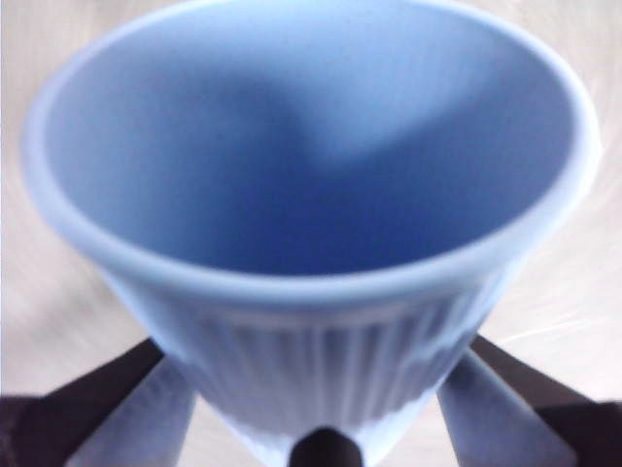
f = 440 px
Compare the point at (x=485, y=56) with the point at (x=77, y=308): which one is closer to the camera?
The point at (x=485, y=56).
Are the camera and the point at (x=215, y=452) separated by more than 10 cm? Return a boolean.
True
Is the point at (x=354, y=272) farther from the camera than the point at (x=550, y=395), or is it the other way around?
The point at (x=354, y=272).
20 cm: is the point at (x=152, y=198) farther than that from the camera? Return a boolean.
False
